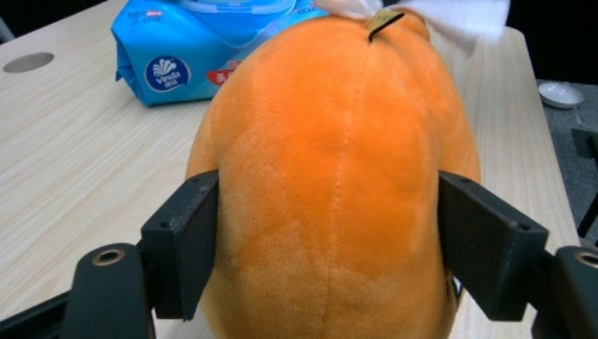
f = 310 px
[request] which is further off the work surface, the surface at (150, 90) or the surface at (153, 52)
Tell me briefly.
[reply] It's the surface at (153, 52).
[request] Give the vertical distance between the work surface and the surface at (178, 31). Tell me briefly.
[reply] Its height is 6.1 centimeters.
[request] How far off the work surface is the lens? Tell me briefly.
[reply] It's 15.2 centimeters up.
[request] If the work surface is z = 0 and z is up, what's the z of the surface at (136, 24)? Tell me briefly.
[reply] It's 6.7 centimeters up.
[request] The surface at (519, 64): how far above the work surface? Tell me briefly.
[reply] It's 0.0 centimeters up.
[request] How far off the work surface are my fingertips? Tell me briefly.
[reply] The tips are 6.5 centimeters up.
